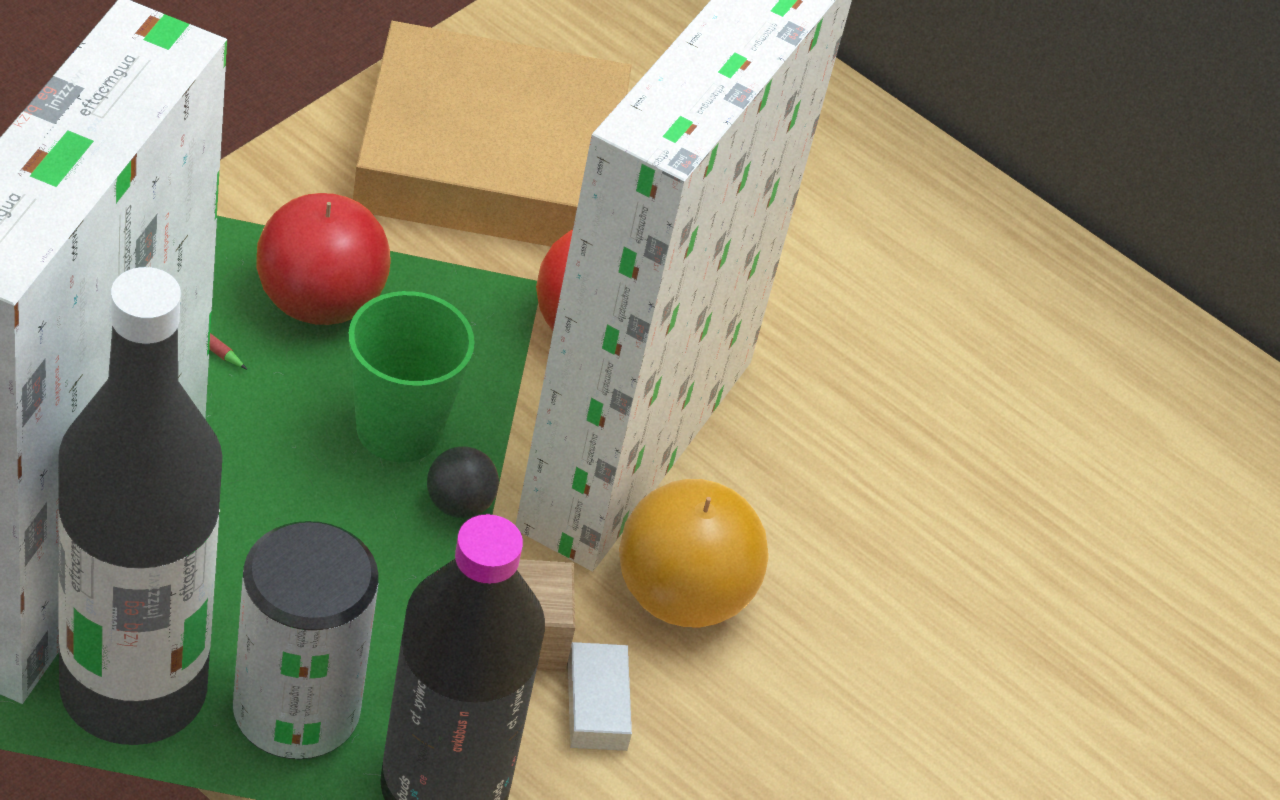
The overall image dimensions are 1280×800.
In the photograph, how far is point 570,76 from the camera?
175.0 cm

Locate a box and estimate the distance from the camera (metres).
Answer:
[482,133], 1.705 metres

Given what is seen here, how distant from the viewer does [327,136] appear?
1.738m

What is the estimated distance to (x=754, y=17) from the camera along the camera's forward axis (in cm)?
140.2

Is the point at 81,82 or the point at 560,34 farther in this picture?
the point at 560,34

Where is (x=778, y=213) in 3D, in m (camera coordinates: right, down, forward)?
(0.076, -0.102, 1.540)

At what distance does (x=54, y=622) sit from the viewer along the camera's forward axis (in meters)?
1.434

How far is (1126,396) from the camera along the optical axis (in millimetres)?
1699

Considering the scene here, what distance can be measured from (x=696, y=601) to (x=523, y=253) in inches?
11.99

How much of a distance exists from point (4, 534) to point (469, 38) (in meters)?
0.550

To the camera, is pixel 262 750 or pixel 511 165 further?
pixel 511 165

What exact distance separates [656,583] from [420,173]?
32.9 cm

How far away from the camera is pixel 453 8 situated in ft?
9.880

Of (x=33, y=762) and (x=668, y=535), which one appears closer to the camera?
(x=668, y=535)

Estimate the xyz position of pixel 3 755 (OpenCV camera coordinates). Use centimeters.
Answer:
(-52.8, 29.5, 232.6)

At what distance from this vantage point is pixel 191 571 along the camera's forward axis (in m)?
1.340

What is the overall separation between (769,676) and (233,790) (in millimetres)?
298

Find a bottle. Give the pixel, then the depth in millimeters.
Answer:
[138,532], 1298 millimeters

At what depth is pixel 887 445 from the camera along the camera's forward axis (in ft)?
5.392
